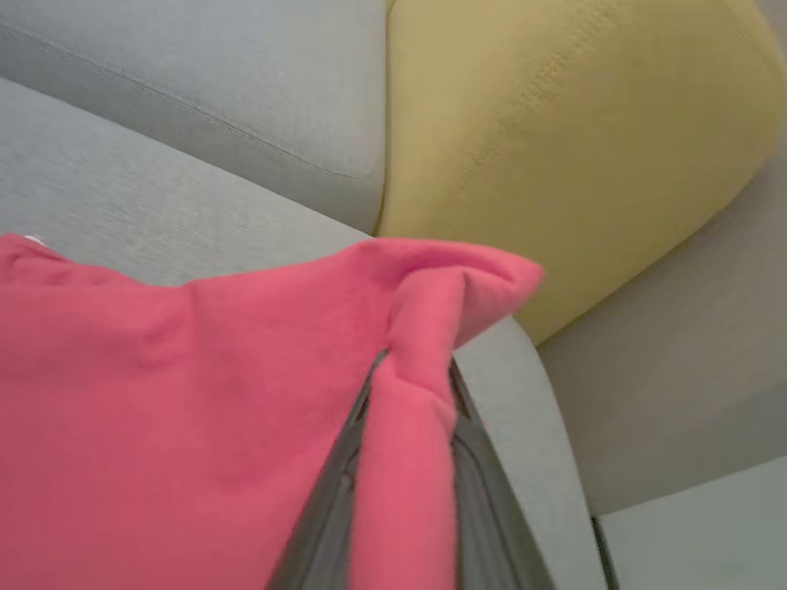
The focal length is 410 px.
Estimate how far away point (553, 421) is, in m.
0.377
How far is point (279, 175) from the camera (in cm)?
43.5
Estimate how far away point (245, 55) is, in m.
0.449
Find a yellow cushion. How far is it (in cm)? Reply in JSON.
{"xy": [539, 122], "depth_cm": 36.4}
